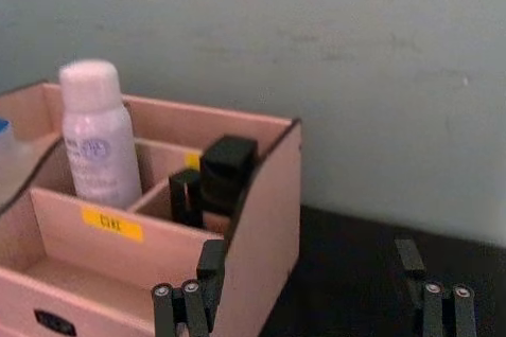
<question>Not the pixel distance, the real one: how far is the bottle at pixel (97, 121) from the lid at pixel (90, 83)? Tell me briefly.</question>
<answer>About 2.6 centimeters apart.</answer>
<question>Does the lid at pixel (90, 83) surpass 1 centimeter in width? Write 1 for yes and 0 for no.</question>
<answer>1</answer>
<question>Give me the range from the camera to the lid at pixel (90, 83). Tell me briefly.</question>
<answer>About 26.3 centimeters.</answer>
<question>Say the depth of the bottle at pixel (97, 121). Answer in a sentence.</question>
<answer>The depth is 27.1 centimeters.</answer>
